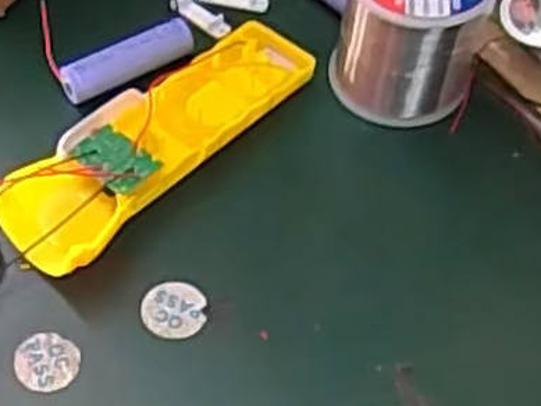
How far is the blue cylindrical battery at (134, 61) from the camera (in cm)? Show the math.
Edges: (61, 89), (191, 33)
True span ≈ 6.9 cm
Apparent span = √((191 − 61)² + (89 − 33)²) = 142 px
Focal length ≈ 960 px
Depth = focal length × true span ÷ apparent span = 960 × 6.9 ÷ 142 = 46.6 cm
